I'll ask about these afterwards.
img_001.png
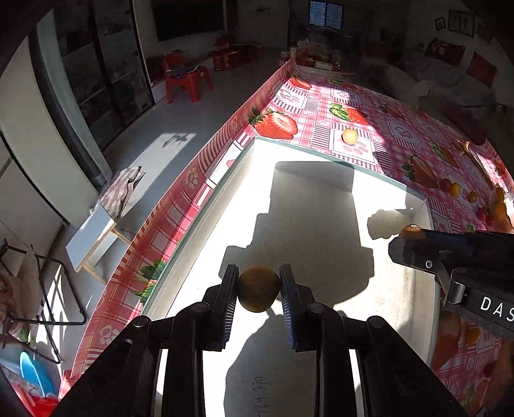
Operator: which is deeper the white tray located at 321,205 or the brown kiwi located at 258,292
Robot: white tray
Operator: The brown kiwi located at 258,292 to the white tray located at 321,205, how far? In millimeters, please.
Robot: 117
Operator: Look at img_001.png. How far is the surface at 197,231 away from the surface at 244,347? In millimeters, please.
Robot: 93
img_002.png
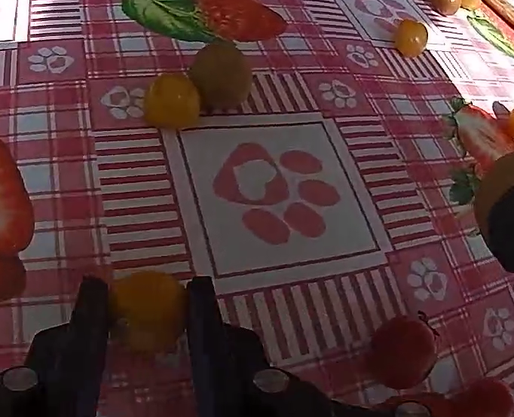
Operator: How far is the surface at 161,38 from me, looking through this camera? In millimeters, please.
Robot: 199
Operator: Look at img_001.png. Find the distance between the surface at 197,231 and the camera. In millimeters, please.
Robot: 144
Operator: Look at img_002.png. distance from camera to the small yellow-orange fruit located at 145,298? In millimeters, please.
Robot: 112
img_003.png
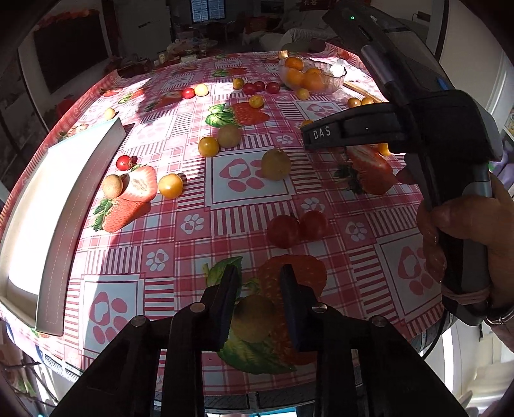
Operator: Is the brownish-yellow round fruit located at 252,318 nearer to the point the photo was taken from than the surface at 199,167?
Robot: yes
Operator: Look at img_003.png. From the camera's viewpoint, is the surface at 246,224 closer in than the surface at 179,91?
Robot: yes
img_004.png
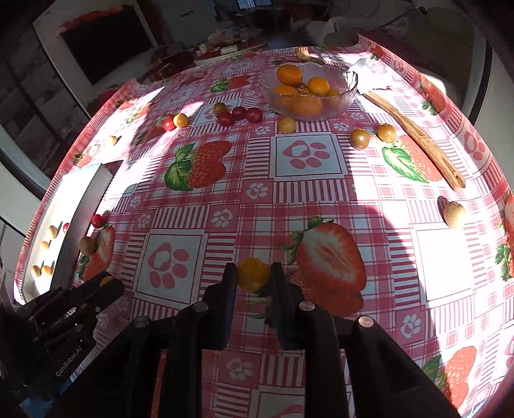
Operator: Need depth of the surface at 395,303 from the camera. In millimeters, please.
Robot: 106
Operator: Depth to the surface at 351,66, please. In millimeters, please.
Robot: 218
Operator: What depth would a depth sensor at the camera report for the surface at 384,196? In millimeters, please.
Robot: 147
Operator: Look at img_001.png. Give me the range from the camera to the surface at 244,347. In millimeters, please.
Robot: 119
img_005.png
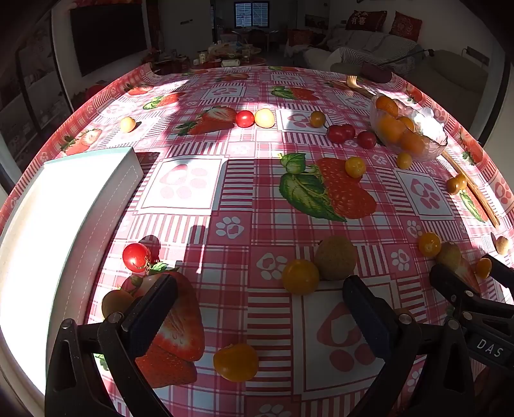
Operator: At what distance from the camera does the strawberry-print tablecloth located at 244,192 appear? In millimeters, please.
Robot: 155
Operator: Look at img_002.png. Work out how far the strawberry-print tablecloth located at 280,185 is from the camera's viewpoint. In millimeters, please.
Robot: 172
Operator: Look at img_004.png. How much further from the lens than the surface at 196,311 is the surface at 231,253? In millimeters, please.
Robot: 81
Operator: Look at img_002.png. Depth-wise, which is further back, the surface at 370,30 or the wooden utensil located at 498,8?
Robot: wooden utensil located at 498,8
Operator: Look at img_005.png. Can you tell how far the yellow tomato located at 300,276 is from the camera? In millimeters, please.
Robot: 99
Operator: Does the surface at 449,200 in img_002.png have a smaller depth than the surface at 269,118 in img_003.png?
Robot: yes
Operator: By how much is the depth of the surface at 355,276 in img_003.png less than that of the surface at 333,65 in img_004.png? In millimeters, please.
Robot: 185
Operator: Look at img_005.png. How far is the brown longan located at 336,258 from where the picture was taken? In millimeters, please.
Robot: 103
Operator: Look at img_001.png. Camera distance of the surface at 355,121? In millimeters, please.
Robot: 306
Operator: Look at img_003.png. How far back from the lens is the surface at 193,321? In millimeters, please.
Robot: 66
